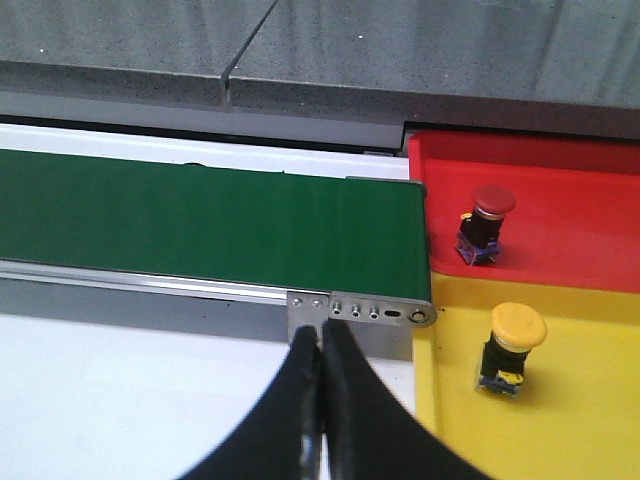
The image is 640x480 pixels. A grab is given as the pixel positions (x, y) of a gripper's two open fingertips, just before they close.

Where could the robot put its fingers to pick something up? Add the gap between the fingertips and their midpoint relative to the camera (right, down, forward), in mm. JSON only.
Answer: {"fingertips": [[468, 329], [550, 368]], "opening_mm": 60, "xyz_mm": [140, 87, 363]}

